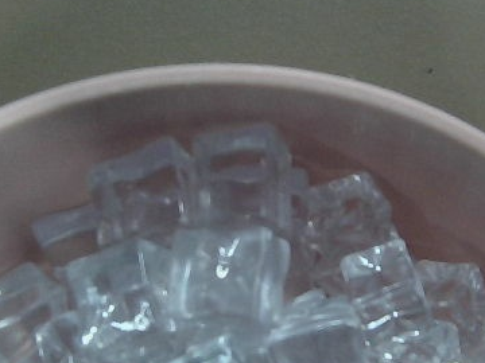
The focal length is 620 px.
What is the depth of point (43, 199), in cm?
15.3
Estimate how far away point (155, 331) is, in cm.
15.3
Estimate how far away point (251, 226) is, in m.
0.151
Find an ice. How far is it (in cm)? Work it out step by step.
Pixel: (142, 190)
Edges: (136, 151), (151, 237)
Span in pixels = sqrt((151 - 136)^2 + (237 - 151)^2) = 87 px
True span: about 2.1 cm
Distance = focal length * true span / span in pixels = 620 * 2.1 / 87 = 15.0 cm
